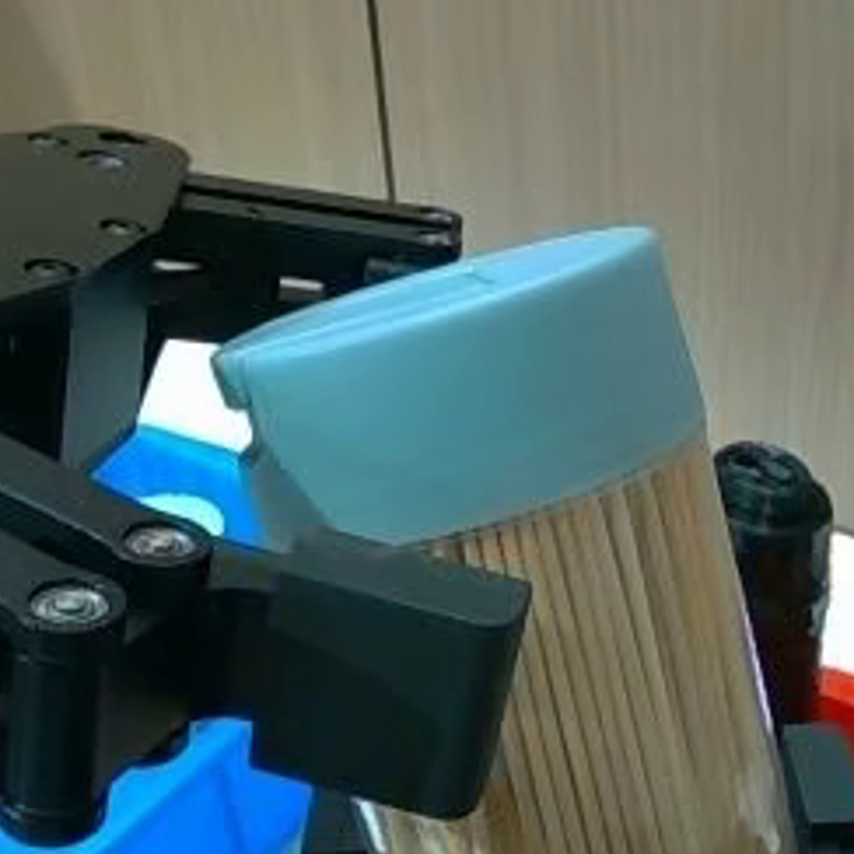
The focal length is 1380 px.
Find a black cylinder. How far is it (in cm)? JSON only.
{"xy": [775, 498], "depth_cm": 37.9}
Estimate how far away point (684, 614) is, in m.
0.13
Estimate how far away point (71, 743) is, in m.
0.09
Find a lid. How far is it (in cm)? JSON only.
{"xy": [446, 400], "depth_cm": 12.0}
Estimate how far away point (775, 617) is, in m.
0.39
